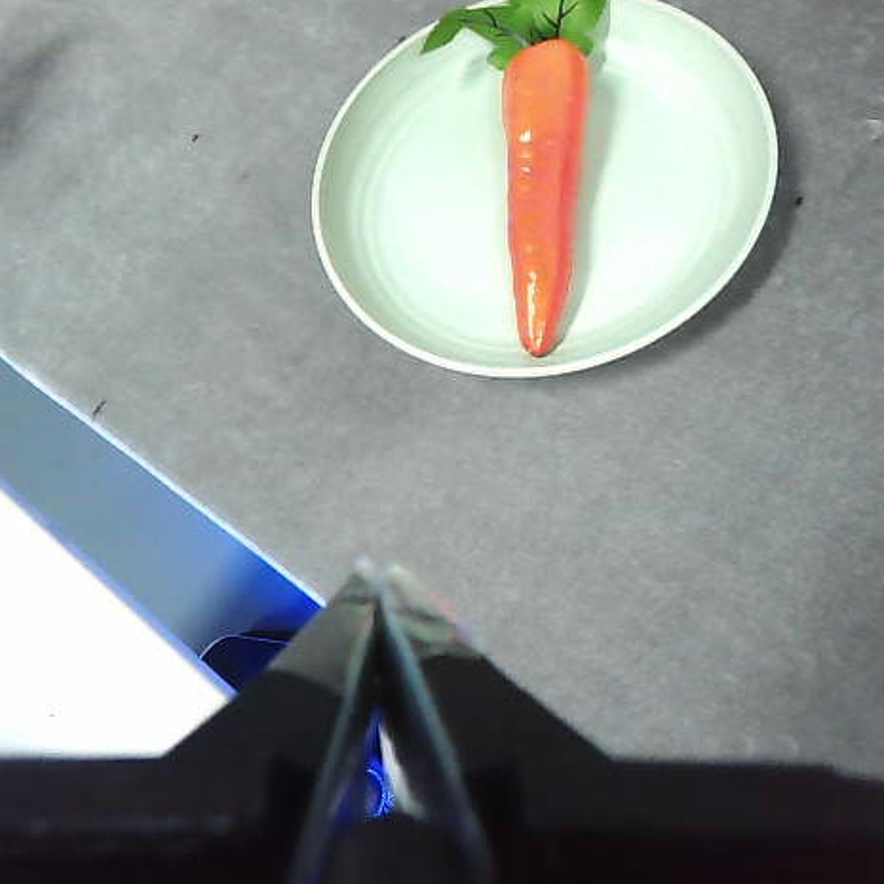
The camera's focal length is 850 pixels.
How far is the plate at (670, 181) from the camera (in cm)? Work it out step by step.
Actual span ≈ 19.7 cm
Edges: (312, 232), (778, 149)
Span in the image = √((778 − 312)² + (232 − 149)²) = 473 px
Distance from the camera = focal length × actual span ÷ span in the image = 850 × 19.7 ÷ 473 = 35.4 cm
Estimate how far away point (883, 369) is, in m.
0.330
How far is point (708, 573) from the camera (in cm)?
32.1
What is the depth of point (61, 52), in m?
0.511
